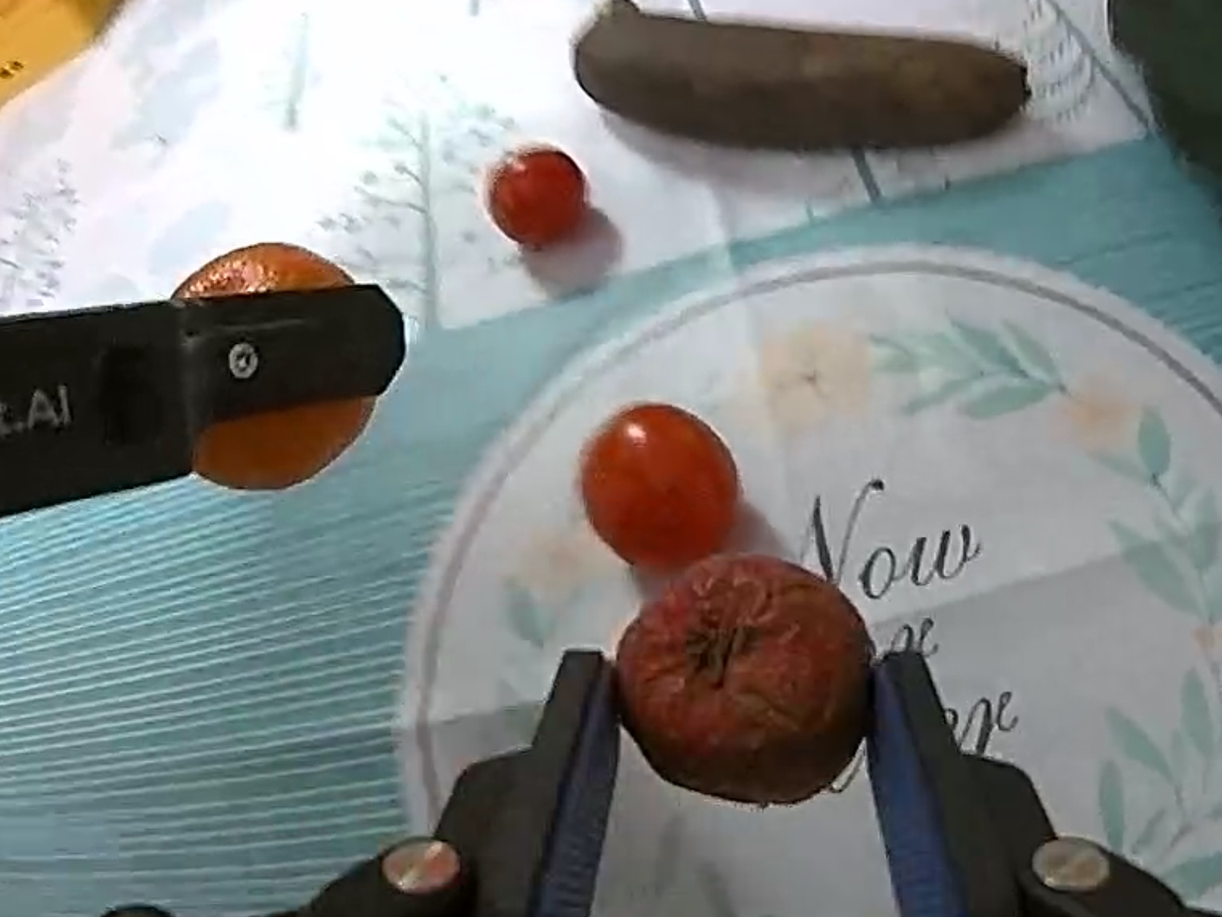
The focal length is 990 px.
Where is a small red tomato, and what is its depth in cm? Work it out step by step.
Position in the image: (660, 480)
Edges: (579, 486), (738, 486)
Apparent size = 738 - 579 = 159 px
Actual size ≈ 3.2 cm
Distance from the camera = focal length × actual size / apparent size = 990 × 3.2 / 159 = 19.9 cm
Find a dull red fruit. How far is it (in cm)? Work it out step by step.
Position in the image: (740, 668)
Edges: (617, 671), (869, 685)
Apparent size = √((869 - 617)² + (685 - 671)²) = 252 px
Actual size ≈ 3.0 cm
Distance from the camera = focal length × actual size / apparent size = 990 × 3.0 / 252 = 11.8 cm
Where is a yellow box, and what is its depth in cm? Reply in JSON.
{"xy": [61, 0], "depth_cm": 43.5}
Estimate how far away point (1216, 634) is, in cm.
17.2
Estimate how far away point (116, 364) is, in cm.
8.1
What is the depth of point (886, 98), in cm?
23.7
